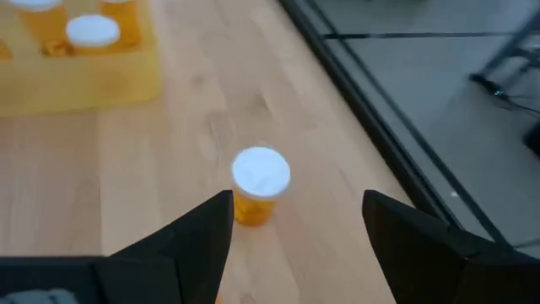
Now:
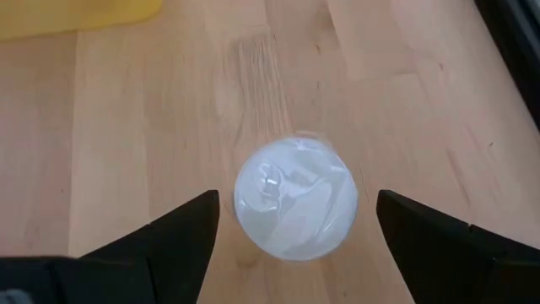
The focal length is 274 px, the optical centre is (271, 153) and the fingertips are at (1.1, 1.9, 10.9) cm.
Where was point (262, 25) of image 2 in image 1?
[223, 104]
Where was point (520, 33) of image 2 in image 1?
[359, 105]
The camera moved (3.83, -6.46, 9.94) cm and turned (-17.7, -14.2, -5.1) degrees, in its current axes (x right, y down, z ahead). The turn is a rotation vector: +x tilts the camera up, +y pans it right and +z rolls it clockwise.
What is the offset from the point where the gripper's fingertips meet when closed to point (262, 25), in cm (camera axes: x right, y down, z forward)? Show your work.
Match in image 1: (223, 104)
Lens distortion: small
Without the rotation = (223, 104) rotated by (17.7, 14.2, 5.1) degrees = (299, 8)
Shift in x = 299 - 262 = 37 px
Pixels from centre = 299 - 271 = 28 px
Depth = (focal length · move right - pixels from centre · move ahead) / shift = (274 · 3.83 - 28 · 9.94) / 37 = (1049.42 - 278.32) / 37 = 771.1 / 37 = 20.8 cm
Right of the camera = (x - centre x) · depth / focal length = (262 - 271) · 20.8 / 274 = -0.7 cm
Down from the camera = (y - centre y) · depth / focal length = (25 - 153) · 20.8 / 274 = -9.7 cm
Offset = (right, down, depth) - fingertips = (-0.7, -9.7, 20.8) - (1.1, 1.9, 10.9) = (-1.8, -11.6, 9.9) cm
Would closing now pinch that exact spot? no
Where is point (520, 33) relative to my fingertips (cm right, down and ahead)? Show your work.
Match in image 1: (359, 105)
Lens distortion: small
Without the rotation = (359, 105) rotated by (17.7, 14.2, 5.1) degrees = (469, 10)
Shift in x = 469 - 520 = -51 px
Pixels from centre = 469 - 271 = 198 px
Depth = (focal length · move right - pixels from centre · move ahead) / shift = (274 · 3.83 - 198 · 9.94) / (-51) = (1049.42 - 1968.12) / (-51) = -918.7 / (-51) = 18.0 cm
Right of the camera ≈ 16.5 cm
Down from the camera ≈ -8.0 cm
Offset = (right, down, depth) - fingertips = (16.5, -8.0, 18.0) - (1.1, 1.9, 10.9) = (15.4, -9.9, 7.1) cm
Would closing now pinch that exact spot? no
